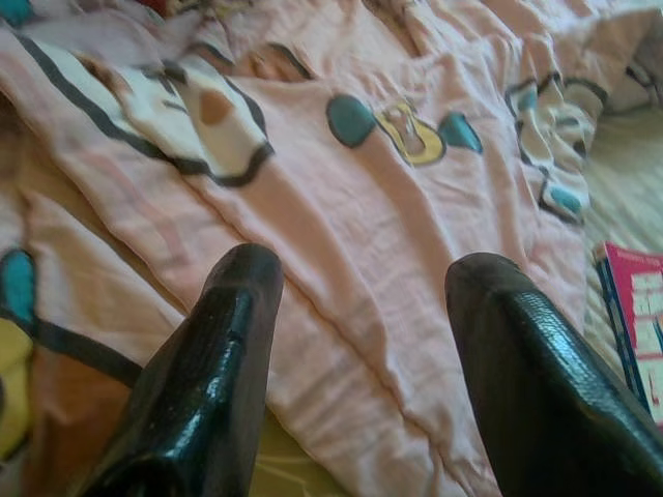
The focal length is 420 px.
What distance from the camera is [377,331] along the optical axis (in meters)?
0.243

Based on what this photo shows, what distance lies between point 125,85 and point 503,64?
381 mm

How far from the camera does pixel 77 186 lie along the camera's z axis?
202 mm

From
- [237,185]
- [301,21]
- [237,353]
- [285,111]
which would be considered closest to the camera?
[237,353]

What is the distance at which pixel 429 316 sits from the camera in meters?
0.269

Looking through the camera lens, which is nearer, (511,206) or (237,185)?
(237,185)

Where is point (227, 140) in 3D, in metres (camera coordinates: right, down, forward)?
(-0.066, -0.069, 0.261)

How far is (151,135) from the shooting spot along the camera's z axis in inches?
9.12

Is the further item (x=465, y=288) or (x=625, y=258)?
(x=625, y=258)

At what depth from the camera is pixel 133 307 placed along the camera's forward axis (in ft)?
0.637

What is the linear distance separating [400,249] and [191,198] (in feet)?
0.467

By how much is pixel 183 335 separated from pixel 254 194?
0.193 metres

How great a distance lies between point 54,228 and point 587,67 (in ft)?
1.687

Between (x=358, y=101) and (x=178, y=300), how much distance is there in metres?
0.232

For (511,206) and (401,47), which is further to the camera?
(401,47)

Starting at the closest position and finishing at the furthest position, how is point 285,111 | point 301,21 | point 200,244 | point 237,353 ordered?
point 237,353 < point 200,244 < point 285,111 < point 301,21

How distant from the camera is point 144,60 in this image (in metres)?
0.370

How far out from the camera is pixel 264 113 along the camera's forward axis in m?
0.313

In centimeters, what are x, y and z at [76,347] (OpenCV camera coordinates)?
(-11.2, 4.3, 18.0)

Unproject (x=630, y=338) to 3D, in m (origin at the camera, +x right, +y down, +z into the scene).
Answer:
(0.224, 0.067, 0.308)

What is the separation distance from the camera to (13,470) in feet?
0.549

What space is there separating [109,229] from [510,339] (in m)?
0.194

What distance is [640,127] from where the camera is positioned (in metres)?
0.517
